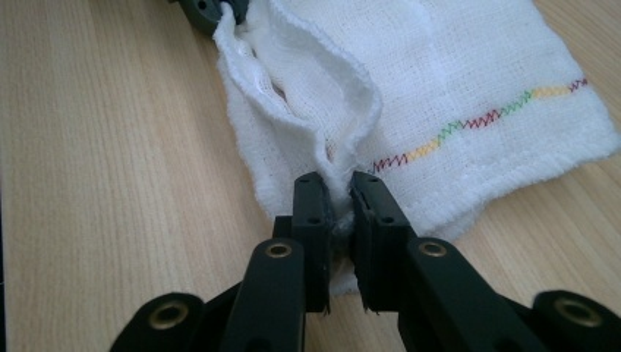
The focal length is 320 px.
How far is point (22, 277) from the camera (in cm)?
10.4
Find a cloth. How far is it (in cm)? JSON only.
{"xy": [429, 93], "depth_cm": 11.1}
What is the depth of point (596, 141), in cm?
10.8
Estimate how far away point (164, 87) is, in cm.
13.9
